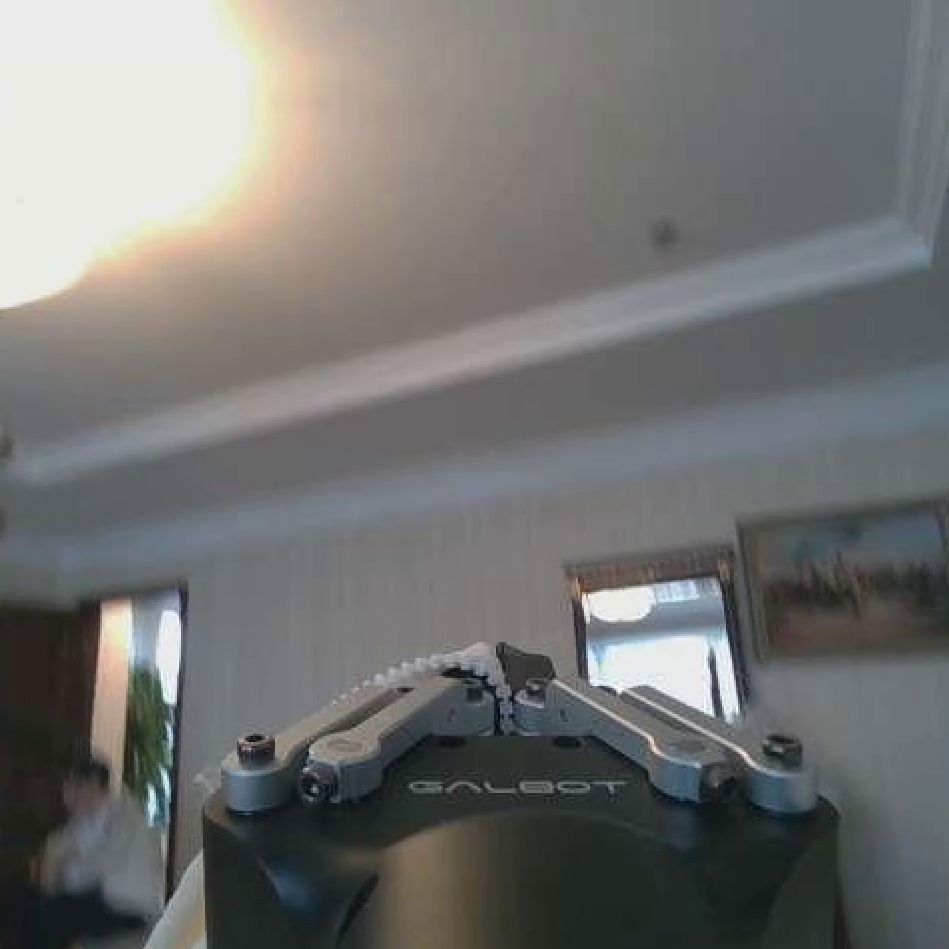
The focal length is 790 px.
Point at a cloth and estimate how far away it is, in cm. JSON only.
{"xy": [107, 851], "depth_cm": 344.1}
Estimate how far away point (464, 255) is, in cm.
246.4
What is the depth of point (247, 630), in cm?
437.3
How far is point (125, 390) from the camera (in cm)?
327.9
